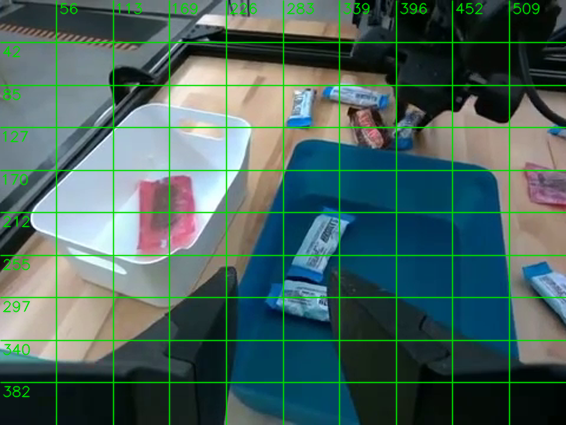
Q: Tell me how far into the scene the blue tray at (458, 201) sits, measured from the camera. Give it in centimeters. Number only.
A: 39.2
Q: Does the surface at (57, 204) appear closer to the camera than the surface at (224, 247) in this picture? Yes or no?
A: Yes
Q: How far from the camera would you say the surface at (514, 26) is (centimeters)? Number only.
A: 30.9
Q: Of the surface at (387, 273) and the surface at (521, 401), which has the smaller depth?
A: surface at (521, 401)
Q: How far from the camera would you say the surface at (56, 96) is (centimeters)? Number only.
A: 222.1
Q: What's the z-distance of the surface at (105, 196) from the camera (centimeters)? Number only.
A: 38.0
